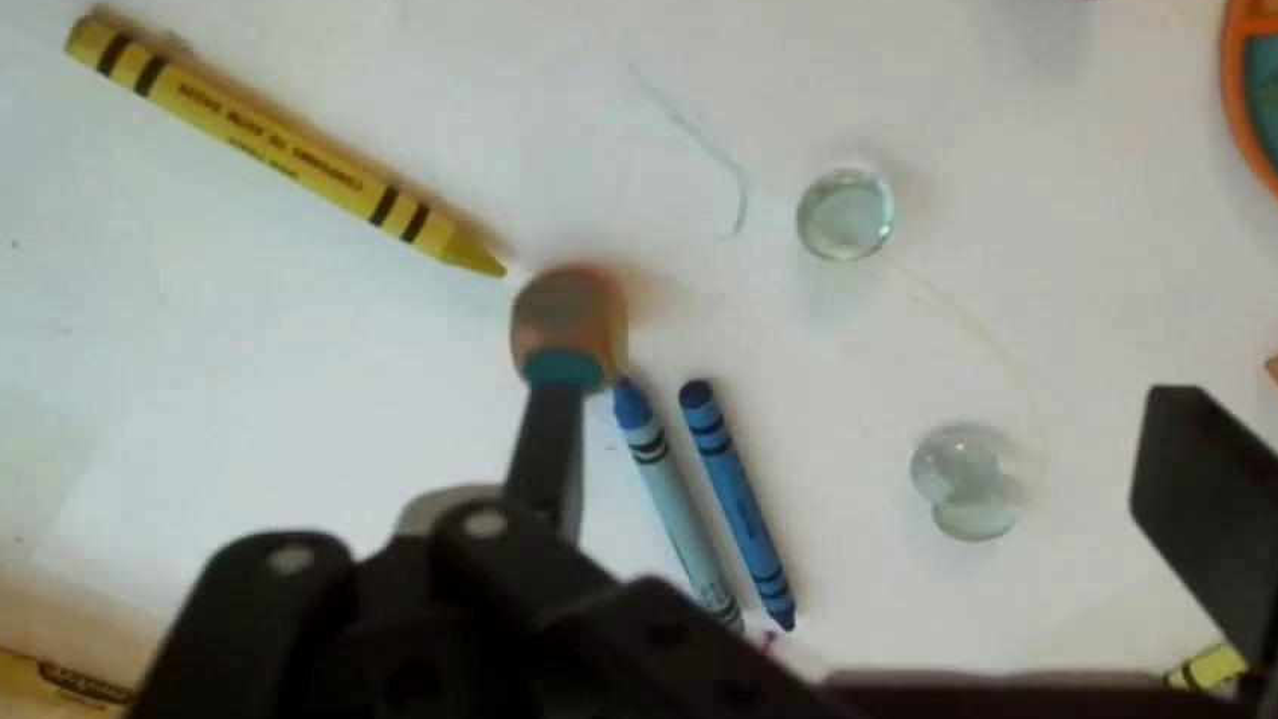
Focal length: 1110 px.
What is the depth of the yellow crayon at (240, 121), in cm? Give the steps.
Real size ≈ 8.5 cm
Edge pixels: (73, 28), (503, 269)
Apparent size = √((503 − 73)² + (269 − 28)²) = 493 px
Distance = focal length × real size / apparent size = 1110 × 8.5 / 493 = 19.1 cm
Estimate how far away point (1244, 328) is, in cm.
21.8
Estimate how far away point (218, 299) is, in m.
0.23
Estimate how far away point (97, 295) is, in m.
0.23
